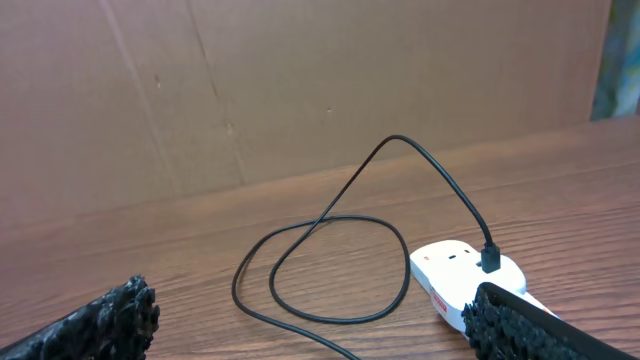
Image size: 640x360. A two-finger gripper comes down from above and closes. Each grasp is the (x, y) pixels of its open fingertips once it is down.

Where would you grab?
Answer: [[446, 217], [471, 198]]

